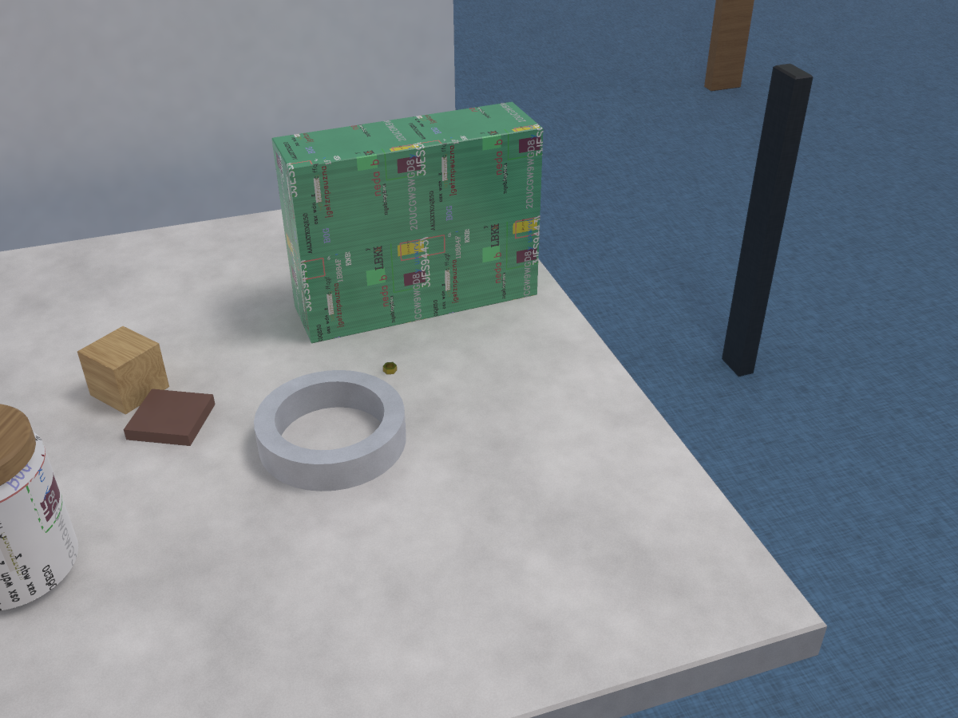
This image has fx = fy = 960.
I want the one farther from the camera, the block seen at (x=123, y=368) or point (x=470, y=280). point (x=470, y=280)
camera to the tile seen at (x=169, y=417) longer than camera to point (x=206, y=552)? yes
How far does the camera sit from the box seen at (x=410, y=217) (centimeters)? A rough figure will do. ~75 centimetres
Looking at this photo, what's the depth of point (x=52, y=443) (centimeters)? A rough figure will do. ~68 centimetres
Give the depth of point (x=316, y=165) relative to the camera. Use centimeters. A rough figure will do. ~70 centimetres
What's the spatial distance between the tile seen at (x=169, y=417) and the box seen at (x=410, y=217) (centimeters)? A rough figure will do. ~24 centimetres
I need to know: is point (x=398, y=187) nearer the camera than point (x=750, y=440) is? yes
